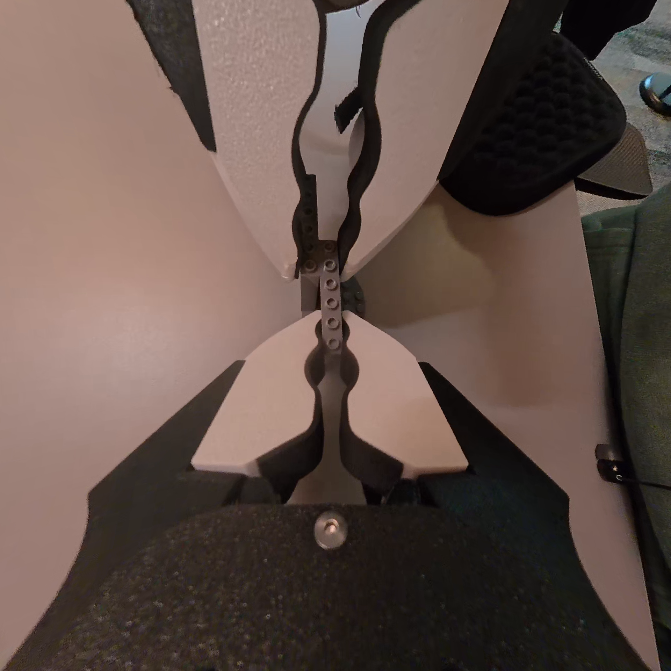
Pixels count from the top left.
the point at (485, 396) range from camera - 7.0 in.
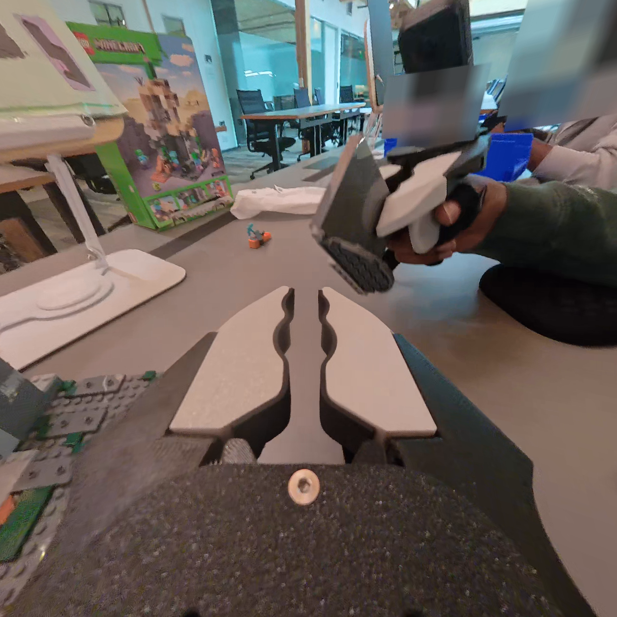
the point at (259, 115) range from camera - 112.7 in.
